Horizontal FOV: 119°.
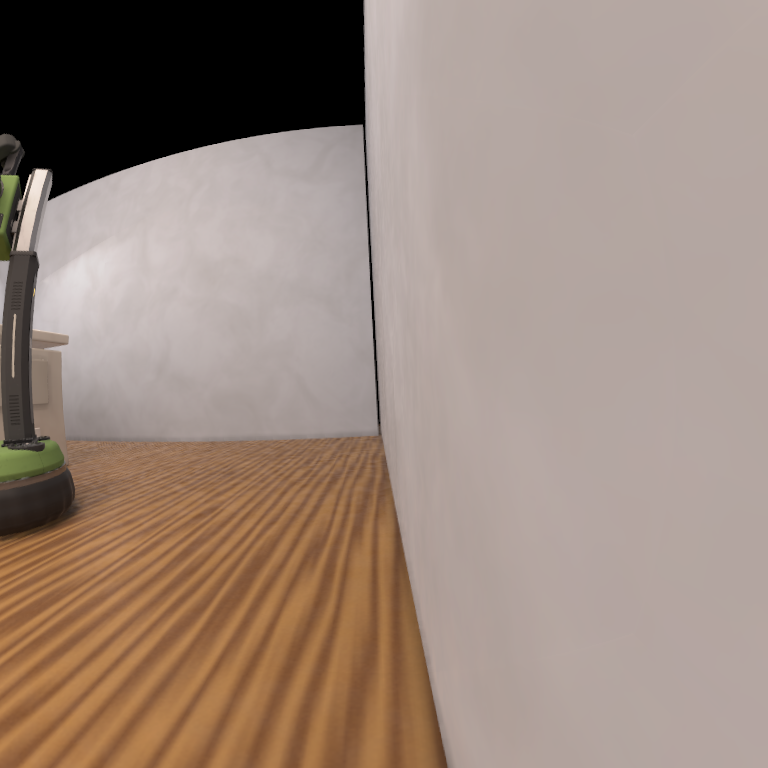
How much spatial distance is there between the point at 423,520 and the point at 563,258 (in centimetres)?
36.3

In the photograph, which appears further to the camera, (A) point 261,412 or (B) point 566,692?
(A) point 261,412

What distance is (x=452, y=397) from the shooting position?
222 millimetres

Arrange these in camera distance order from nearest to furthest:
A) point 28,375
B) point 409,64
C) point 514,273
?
point 514,273, point 409,64, point 28,375

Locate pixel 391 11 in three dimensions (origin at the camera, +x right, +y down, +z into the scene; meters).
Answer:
(0.010, -0.511, 0.320)

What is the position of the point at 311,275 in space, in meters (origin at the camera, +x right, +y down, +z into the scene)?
(-0.537, -0.803, 2.613)

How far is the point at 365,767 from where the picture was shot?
22.0 cm

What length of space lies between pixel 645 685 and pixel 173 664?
1.862 feet

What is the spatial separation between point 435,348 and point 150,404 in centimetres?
300.7

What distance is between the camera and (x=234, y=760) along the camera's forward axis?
0.21 meters

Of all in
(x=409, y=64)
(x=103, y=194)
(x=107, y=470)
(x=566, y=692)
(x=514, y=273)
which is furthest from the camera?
(x=103, y=194)

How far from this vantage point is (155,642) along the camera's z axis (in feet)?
1.27

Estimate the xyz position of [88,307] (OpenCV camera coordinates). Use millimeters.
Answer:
(-2683, -695, 2544)

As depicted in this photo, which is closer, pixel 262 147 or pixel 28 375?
pixel 28 375

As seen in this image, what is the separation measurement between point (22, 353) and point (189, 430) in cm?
190.5

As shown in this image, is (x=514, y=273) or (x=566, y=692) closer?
(x=566, y=692)

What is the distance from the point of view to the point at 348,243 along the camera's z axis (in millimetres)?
2621

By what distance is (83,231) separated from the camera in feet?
8.32

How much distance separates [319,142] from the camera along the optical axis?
2611 mm

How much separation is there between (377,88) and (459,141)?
871 millimetres

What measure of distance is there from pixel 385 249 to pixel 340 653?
825mm

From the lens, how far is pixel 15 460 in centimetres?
64.9

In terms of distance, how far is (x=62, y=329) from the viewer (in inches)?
99.71
